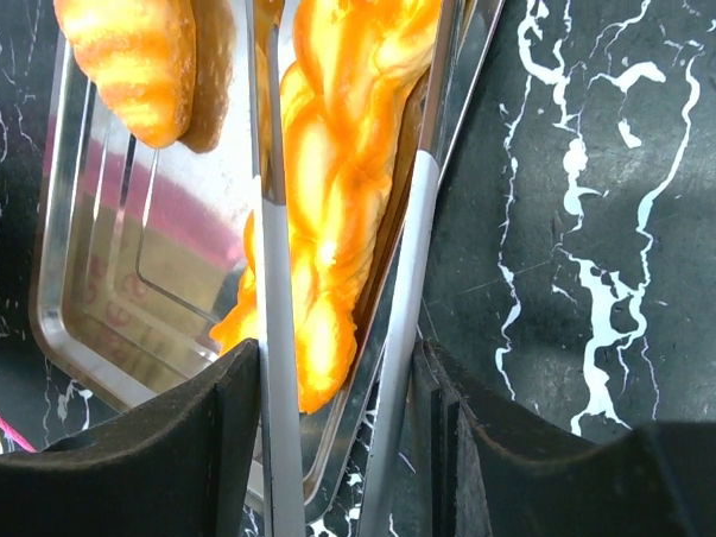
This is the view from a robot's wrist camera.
Question: Advance the TCP 10 cm along its approach direction: would it remain short of the metal tray near (139,266)?
1) Yes
2) No
Answer: 1) Yes

Question: The golden croissant near (362,38): still ahead of the fingertips after they advance 20 cm in the direction they face?
1) Yes
2) No
Answer: 2) No

Question: Is the metal tray near (139,266) located on the left relative to the gripper in this image?
1) Yes
2) No
Answer: 1) Yes

